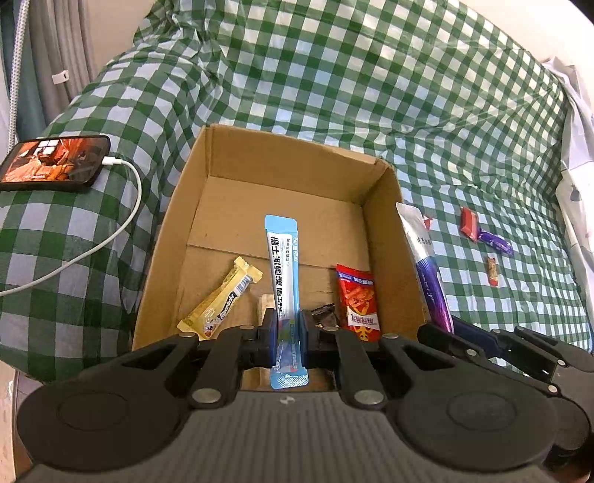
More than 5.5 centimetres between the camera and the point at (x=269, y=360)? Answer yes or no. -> Yes
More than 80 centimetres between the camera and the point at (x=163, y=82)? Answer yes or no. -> No
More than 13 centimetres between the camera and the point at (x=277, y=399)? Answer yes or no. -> No
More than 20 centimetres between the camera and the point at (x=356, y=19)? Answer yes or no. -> Yes
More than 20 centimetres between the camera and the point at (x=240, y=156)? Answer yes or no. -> Yes
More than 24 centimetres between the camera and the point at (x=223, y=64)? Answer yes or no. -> Yes
